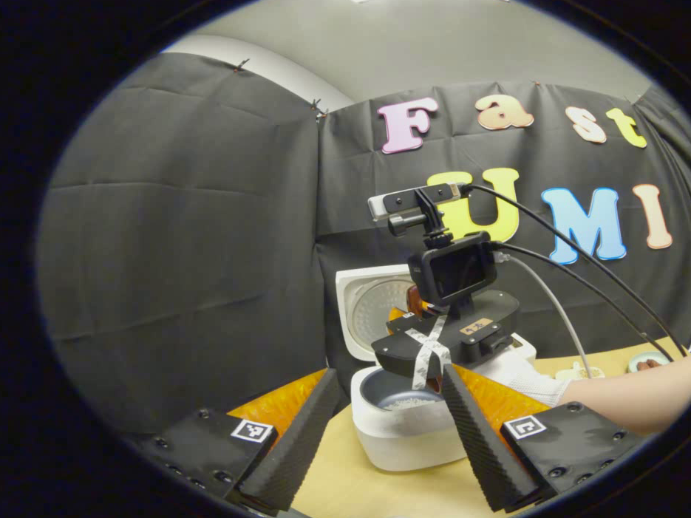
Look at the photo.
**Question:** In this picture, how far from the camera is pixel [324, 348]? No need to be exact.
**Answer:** Around 1038mm

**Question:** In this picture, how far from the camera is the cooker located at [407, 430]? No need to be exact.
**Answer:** Around 265mm

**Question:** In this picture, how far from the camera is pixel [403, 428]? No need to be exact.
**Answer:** Around 272mm

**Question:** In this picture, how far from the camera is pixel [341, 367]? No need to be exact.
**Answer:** Around 1039mm

